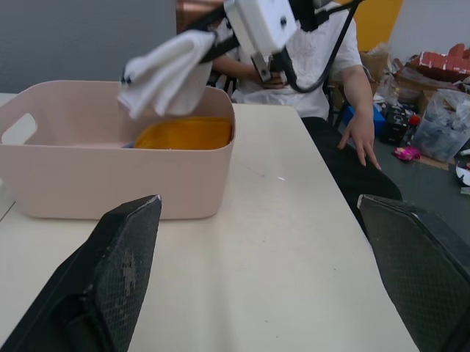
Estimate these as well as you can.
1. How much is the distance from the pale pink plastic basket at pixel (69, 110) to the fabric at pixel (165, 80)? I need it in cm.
20.9 cm
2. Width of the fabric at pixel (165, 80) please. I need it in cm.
7.8 cm
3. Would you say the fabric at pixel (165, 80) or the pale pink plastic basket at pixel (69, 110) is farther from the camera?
the pale pink plastic basket
